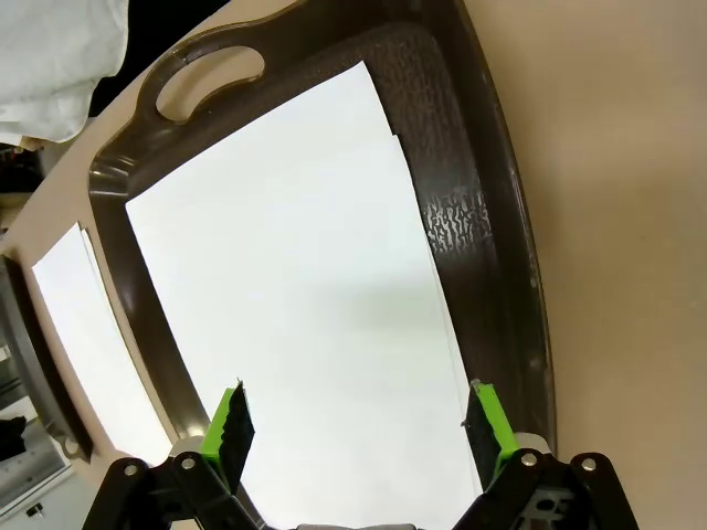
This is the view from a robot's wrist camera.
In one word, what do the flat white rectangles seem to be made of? Paper
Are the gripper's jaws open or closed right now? The gripper is open.
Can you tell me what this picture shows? A gripper with black and green fingers is over white sheets on a dark brown tray, with more white sheets beside it on a tan surface.
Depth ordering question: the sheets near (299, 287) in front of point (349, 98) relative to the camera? Nope.
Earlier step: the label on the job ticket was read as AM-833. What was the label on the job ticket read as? It was AM-833.
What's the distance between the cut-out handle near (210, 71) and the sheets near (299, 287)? Estimated: 13.2 cm.
